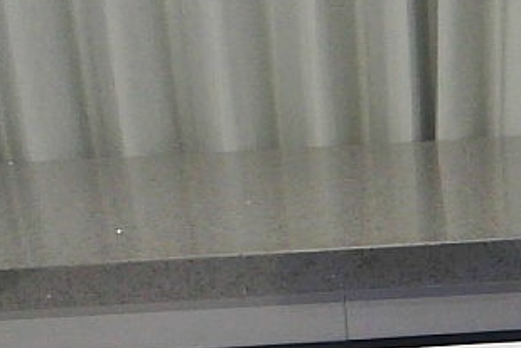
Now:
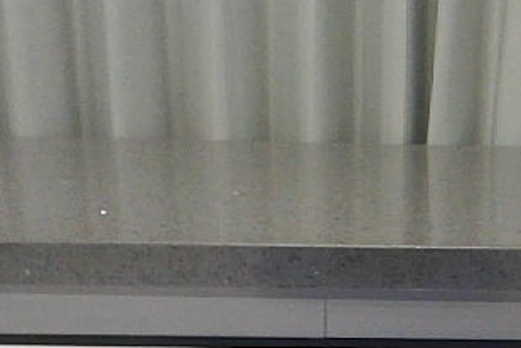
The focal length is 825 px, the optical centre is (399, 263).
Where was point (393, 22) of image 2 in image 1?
[393, 22]
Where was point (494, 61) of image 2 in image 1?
[497, 52]
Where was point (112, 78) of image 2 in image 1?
[119, 99]
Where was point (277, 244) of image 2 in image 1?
[293, 250]
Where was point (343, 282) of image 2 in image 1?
[361, 284]
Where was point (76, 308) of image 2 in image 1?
[100, 328]
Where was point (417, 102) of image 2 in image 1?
[423, 99]
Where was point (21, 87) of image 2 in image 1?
[30, 114]
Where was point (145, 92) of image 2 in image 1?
[153, 109]
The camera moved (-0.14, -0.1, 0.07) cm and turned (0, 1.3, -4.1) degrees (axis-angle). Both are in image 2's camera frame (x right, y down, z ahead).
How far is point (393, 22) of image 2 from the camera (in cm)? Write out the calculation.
Match in image 1: (393, 22)
Lens distortion: small
With the camera's turn undone = (393, 22) rotated by (0, -1.3, 4.1) degrees = (392, 21)
Disparity in x = 392 − 393 = -1 px, too small to triangulate
Depth ≈ 121.4 cm
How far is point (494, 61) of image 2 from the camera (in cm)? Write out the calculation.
Match in image 1: (497, 52)
Lens distortion: small
With the camera's turn undone = (497, 52) rotated by (0, -1.3, 4.1) degrees = (493, 59)
Disparity in y = 59 − 61 = -2 px, too small to triangulate
Depth ≈ 123.5 cm
